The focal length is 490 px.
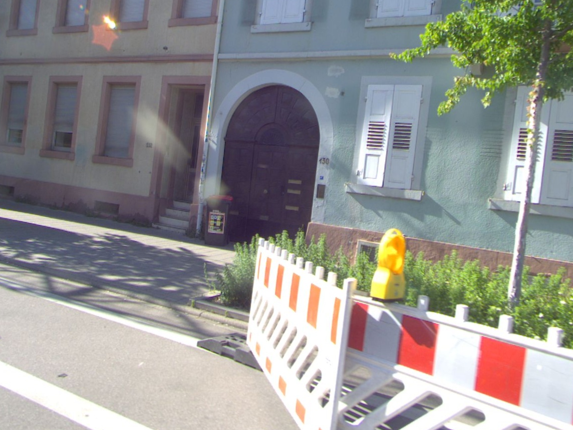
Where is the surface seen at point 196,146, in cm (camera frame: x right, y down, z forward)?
(-245, -179, 1326)

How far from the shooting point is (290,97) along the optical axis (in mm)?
11043

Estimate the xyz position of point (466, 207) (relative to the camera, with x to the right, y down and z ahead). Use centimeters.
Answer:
(332, -14, 924)

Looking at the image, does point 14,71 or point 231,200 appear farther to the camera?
point 14,71

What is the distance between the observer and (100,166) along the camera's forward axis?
13338 millimetres

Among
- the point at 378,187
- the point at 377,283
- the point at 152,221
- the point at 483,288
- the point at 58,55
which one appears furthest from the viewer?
the point at 58,55

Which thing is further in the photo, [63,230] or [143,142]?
[143,142]

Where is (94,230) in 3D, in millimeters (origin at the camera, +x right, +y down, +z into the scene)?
(-4452, 352, 11277)

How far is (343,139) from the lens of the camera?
33.8ft

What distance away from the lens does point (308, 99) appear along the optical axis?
418 inches

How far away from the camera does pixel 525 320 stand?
493 cm

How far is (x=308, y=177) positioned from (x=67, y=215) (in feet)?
23.3

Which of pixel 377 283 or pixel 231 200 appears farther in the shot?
pixel 231 200

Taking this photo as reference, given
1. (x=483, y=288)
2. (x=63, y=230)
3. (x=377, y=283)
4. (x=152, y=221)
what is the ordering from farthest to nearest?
1. (x=152, y=221)
2. (x=63, y=230)
3. (x=377, y=283)
4. (x=483, y=288)

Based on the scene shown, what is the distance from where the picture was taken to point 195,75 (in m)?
12.0

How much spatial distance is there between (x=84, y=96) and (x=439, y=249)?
10336mm

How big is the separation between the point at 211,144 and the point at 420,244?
5319 millimetres

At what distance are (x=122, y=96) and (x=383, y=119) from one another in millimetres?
7429

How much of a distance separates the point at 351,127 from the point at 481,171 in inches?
105

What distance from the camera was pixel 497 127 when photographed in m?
9.01

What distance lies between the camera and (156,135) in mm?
12470

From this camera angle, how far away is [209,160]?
11744 millimetres

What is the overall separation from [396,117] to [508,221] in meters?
2.79
